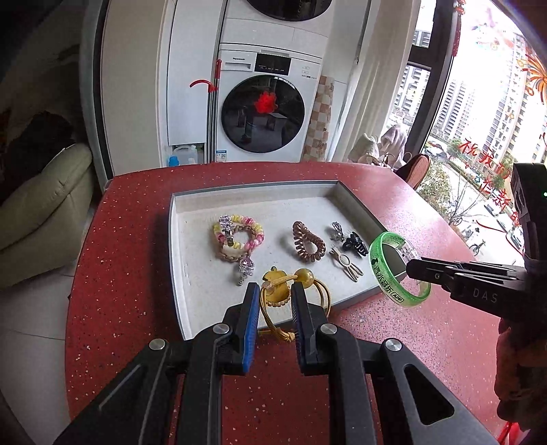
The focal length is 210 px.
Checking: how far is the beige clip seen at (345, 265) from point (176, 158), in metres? 1.095 m
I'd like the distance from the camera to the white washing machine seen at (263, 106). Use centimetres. 104.2 cm
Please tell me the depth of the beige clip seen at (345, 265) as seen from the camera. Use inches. 10.5 in
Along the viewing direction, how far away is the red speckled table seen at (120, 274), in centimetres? 20.8 cm
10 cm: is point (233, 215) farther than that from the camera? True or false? true
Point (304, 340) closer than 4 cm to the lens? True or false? false
